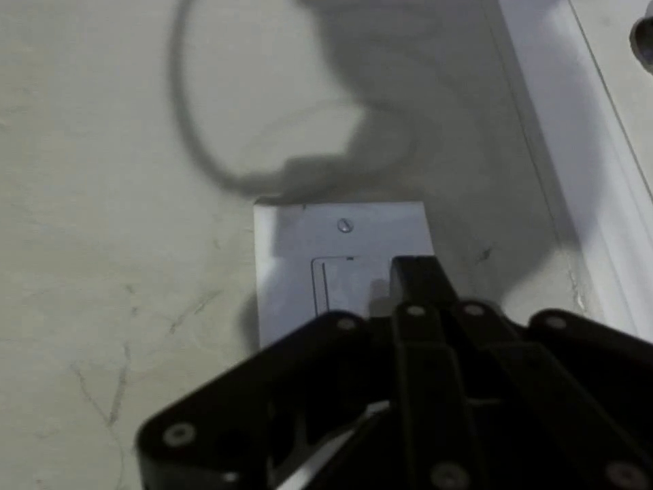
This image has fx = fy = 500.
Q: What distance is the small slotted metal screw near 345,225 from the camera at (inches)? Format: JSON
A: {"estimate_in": 8.7}
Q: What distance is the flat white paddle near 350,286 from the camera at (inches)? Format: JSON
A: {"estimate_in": 8.3}
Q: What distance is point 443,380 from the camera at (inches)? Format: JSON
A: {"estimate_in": 3.7}
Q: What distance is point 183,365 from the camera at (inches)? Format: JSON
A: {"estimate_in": 7.5}
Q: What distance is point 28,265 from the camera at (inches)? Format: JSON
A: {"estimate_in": 7.8}
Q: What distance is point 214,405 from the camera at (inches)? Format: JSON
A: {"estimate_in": 3.6}
